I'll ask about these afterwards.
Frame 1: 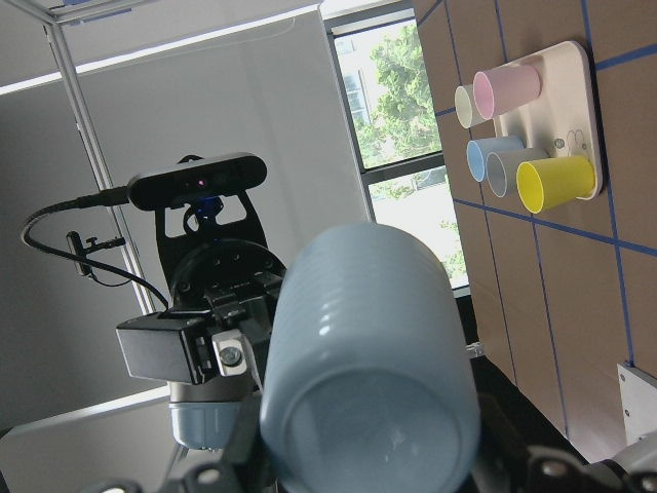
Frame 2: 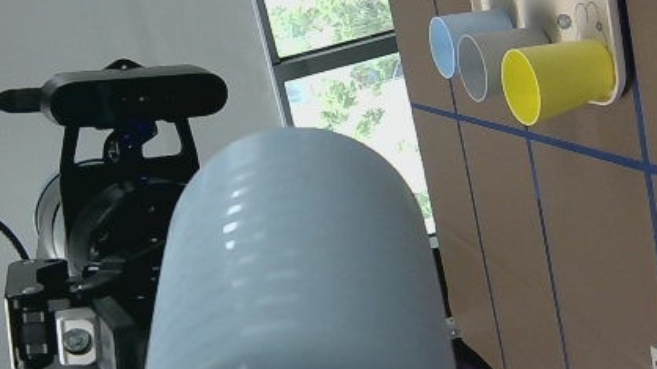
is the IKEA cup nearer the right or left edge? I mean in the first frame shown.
right
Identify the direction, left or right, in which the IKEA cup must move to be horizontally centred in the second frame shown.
left
